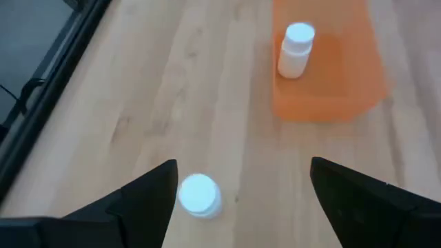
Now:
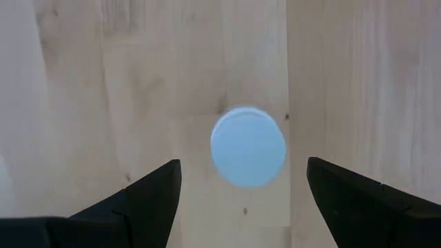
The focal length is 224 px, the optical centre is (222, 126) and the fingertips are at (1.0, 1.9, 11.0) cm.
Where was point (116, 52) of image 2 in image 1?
[150, 143]
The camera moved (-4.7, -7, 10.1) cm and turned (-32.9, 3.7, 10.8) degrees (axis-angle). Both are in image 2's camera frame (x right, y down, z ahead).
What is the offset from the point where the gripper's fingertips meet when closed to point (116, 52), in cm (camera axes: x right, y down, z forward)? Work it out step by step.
In image 1: (150, 143)
Lens distortion: small
Corrected for the turn = (150, 143) rotated by (32.9, -3.7, -10.8) degrees = (116, 22)
Parallax in y = 22 − 52 = -30 px
Pixels from centre = 22 − 126 = -104 px
Depth = (focal length × move down − pixels from centre × move ahead) / parallax = (224 × (-7) − (-104) × 10.1) / (-30) = (-1568 − (-1050.4)) / (-30) = -517.6 / (-30) = 17.3 cm
Right of the camera = (x − centre x) × depth / focal length = (116 − 222) × 17.3 / 224 = -8.2 cm
Down from the camera = (y − centre y) × depth / focal length = (52 − 126) × 17.3 / 224 = -5.7 cm
From the fingertips = (right, down, depth) − fingertips = (-8.2, -5.7, 17.3) − (1.0, 1.9, 11.0) = (-9.2, -7.6, 6.3) cm
Between the fingers? no
